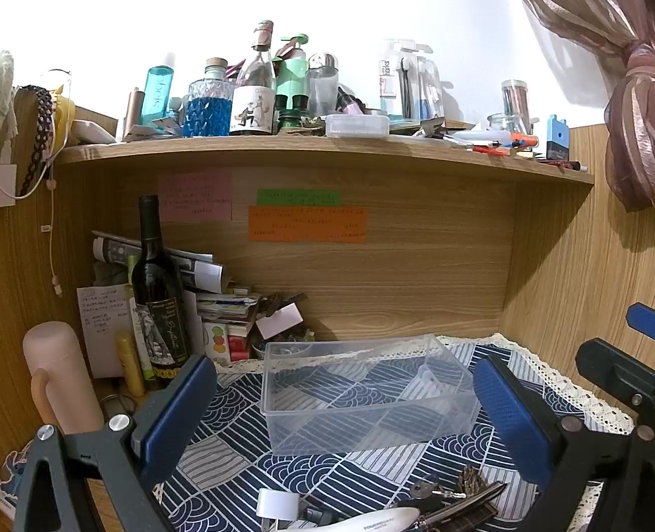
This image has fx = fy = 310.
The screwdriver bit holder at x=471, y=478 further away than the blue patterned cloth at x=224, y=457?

nope

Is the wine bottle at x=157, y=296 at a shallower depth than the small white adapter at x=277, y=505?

nope

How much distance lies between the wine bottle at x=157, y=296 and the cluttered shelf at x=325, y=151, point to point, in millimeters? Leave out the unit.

264

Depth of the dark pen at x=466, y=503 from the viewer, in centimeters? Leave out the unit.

21

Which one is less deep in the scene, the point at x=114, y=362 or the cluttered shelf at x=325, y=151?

cluttered shelf at x=325, y=151

